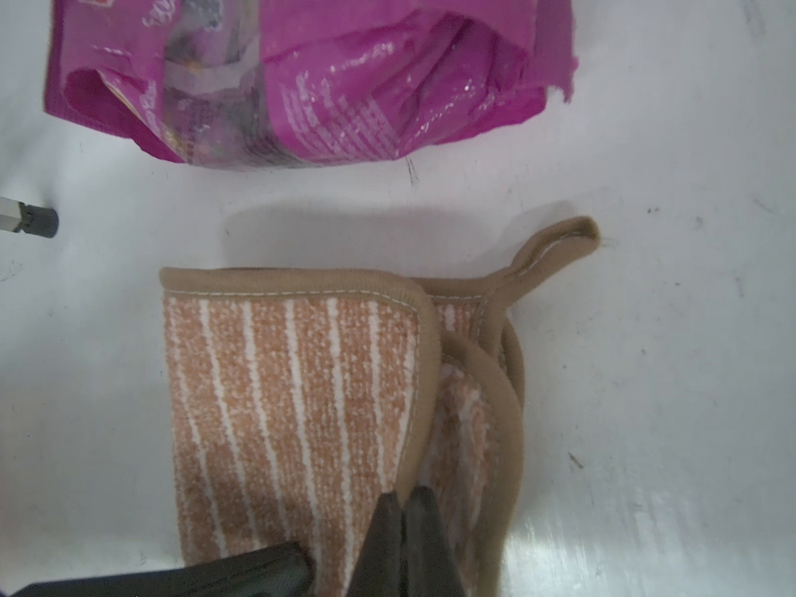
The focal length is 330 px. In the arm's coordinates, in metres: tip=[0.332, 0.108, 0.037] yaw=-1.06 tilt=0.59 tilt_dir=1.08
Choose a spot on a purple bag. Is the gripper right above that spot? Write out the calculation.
Purple bag: pixel (317, 78)
Going straight down, the gripper lands at: (397, 488)
Offset right in the picture ≈ -0.011 m
Offset up in the picture ≈ 0.100 m
Picture right, in the arm's axes = (cos(yaw), sin(yaw)) = (cos(-1.06), sin(-1.06)) = (0.489, -0.872)
Picture up, in the arm's axes = (-sin(yaw), cos(yaw)) = (0.872, 0.489)
Move = offset right · picture right + offset up · picture up = -0.011 · (0.489, -0.872) + 0.100 · (0.872, 0.489) = (0.082, 0.058) m
Goal = tip + move = (0.332, 0.108) + (0.082, 0.058) = (0.414, 0.166) m
Distance to move = √(0.082² + 0.058²) = 0.100 m
Lined up (within 0.02 m)? 0.100 ≥ 0.02, so no
